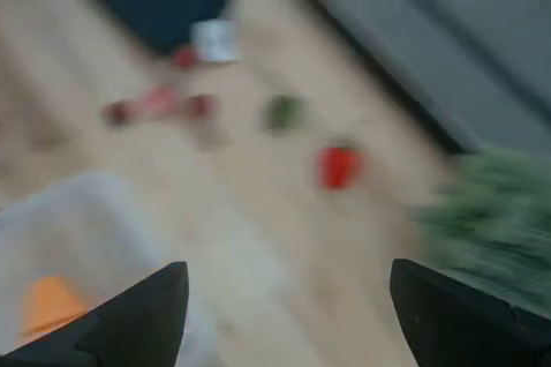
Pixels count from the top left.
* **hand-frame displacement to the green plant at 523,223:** right 169 millimetres, then down 40 millimetres, then forward 134 millimetres
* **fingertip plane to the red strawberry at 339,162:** 258 millimetres
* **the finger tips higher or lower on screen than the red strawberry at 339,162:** lower
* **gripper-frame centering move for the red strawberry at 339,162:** right 70 millimetres, then down 28 millimetres
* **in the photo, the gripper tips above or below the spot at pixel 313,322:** above
